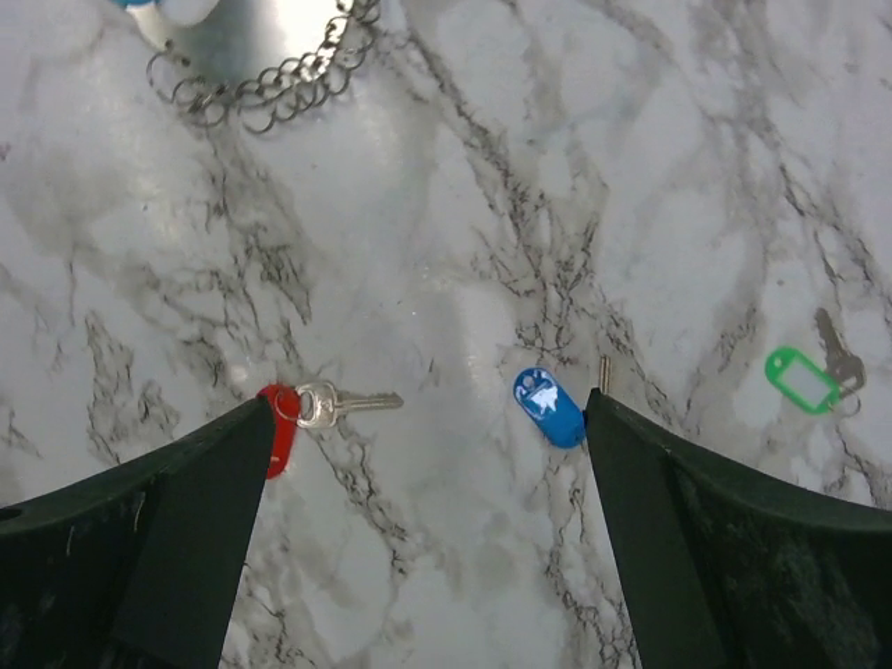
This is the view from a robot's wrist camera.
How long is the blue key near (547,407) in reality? 4.9cm
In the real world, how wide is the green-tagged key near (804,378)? 2.5cm
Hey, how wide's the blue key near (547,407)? 2.2cm
